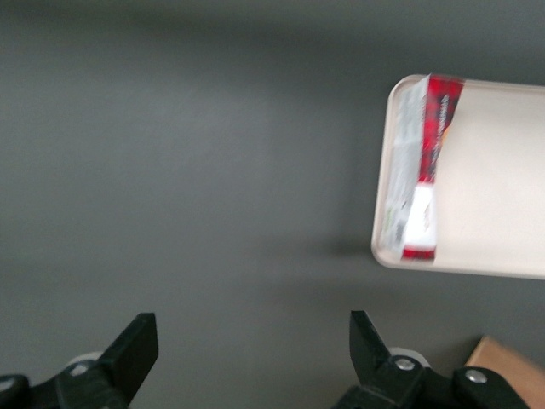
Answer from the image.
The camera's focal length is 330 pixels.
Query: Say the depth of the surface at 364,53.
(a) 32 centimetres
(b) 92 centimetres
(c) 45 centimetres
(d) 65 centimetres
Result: (c)
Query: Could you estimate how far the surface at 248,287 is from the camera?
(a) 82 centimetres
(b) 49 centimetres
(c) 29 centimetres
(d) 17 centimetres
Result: (b)
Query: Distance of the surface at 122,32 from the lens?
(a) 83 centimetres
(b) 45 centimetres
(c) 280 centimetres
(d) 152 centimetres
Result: (b)
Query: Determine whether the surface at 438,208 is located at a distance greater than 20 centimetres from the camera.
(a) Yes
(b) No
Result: (a)
